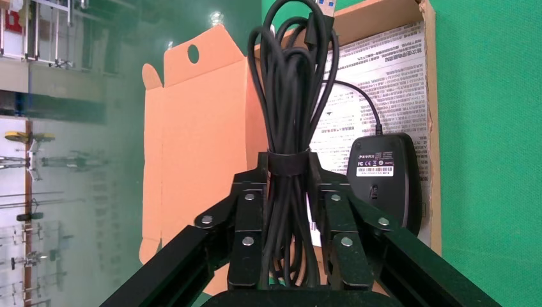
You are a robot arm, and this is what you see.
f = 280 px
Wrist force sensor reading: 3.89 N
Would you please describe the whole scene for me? A black gripper is holding a bundle of black cable above an open cardboard box on a green surface. Inside the box are a printed sheet and a black device with a label and a thin cord. Metal fittings and other equipment can be seen on the left side of the view.
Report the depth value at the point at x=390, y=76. approx. 0.236 meters
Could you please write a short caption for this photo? A black gripper holds a bundled black cable over an open cardboard box.
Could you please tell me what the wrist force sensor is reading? The wrist force sensor is reading 3.89 N.
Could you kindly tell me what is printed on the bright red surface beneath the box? The surface beneath the box is actually green rather than red, and no printing is visible on it.
